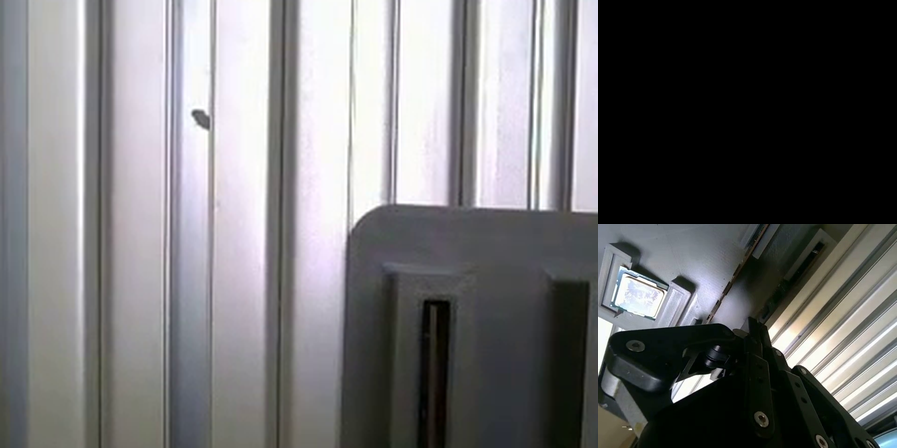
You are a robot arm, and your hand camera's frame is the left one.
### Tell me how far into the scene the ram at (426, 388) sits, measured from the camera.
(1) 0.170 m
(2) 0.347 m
1

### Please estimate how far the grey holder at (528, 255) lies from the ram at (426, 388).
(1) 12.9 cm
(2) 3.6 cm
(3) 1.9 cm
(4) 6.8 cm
2

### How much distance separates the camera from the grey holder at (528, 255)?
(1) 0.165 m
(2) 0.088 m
1

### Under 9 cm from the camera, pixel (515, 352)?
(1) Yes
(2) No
2

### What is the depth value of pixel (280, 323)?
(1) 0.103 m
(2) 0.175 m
2

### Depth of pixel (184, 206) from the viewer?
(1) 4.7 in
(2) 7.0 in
2

